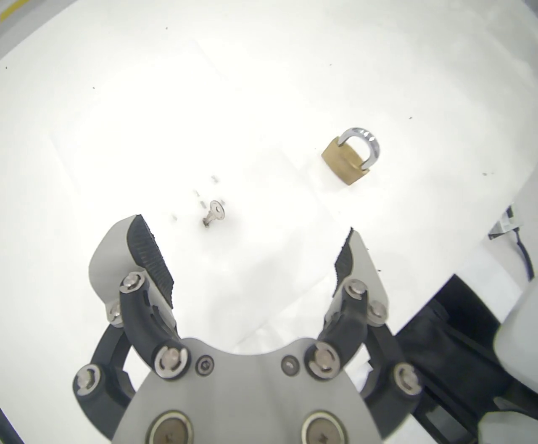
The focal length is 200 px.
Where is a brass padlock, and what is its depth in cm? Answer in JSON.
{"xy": [346, 164], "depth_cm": 18.7}
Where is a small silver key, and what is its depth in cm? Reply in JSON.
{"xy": [215, 213], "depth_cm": 19.4}
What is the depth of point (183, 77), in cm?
22.1
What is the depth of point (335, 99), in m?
0.221
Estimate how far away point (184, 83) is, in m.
0.220
